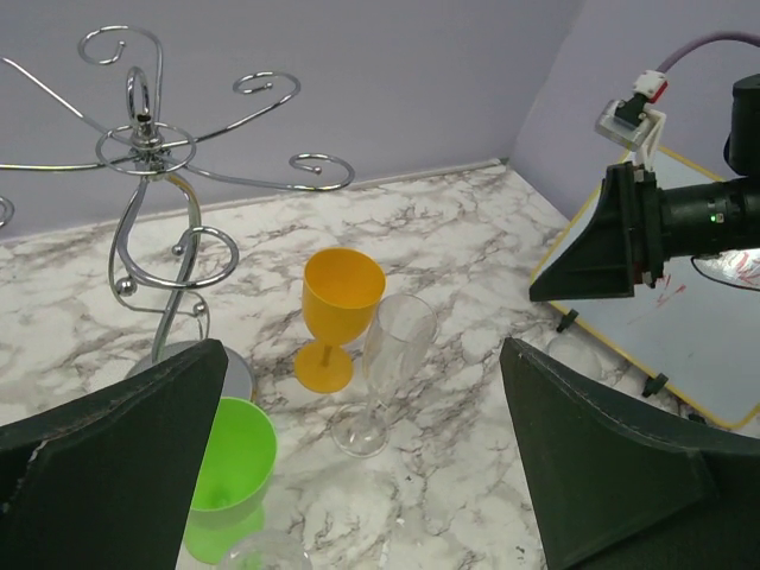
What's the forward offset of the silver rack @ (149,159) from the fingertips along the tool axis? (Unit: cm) 16.4
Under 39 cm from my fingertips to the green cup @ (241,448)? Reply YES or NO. YES
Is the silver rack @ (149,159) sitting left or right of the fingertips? left
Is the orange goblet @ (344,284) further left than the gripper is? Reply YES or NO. YES
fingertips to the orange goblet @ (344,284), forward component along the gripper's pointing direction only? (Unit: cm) 25.3
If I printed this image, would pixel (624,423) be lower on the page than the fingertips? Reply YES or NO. YES
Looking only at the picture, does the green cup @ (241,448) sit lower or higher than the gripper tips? lower
